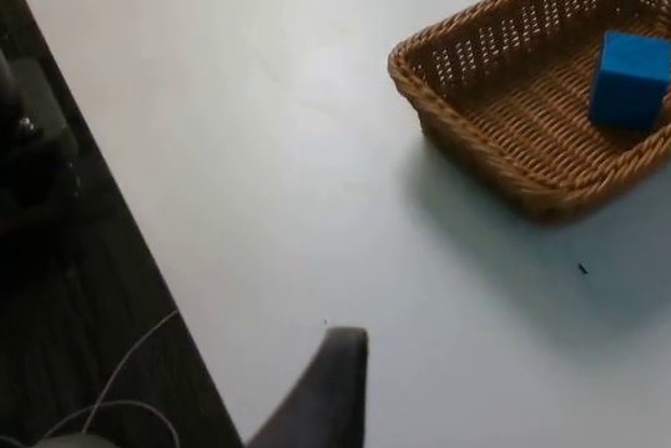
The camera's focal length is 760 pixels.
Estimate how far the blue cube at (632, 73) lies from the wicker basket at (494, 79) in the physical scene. ~4.6 inches
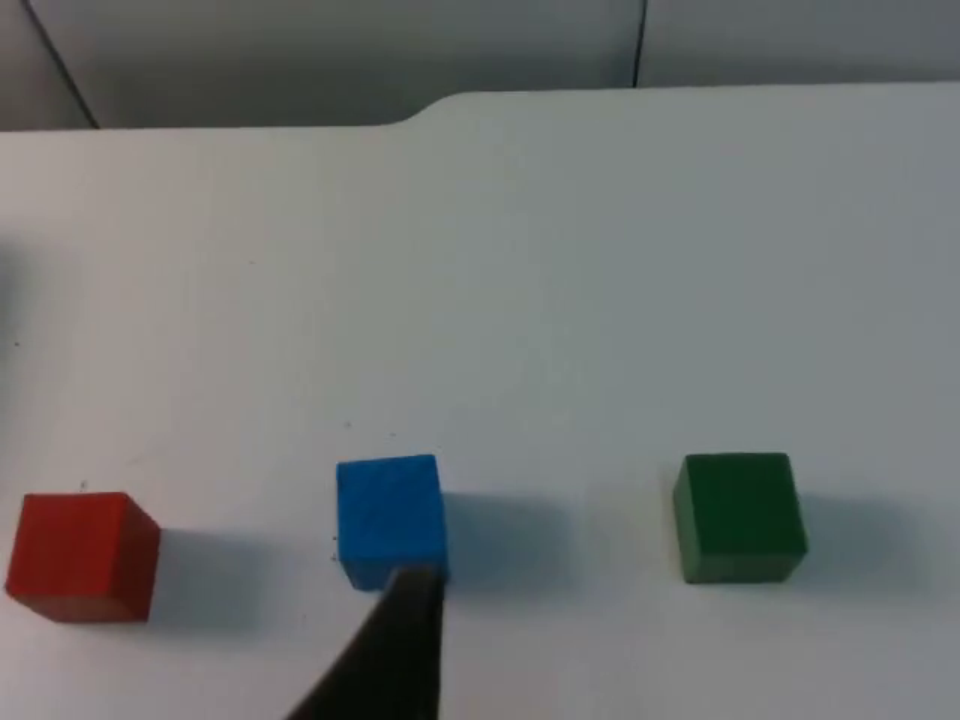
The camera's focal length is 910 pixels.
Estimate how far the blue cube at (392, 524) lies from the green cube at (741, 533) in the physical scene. ~6.3 inches
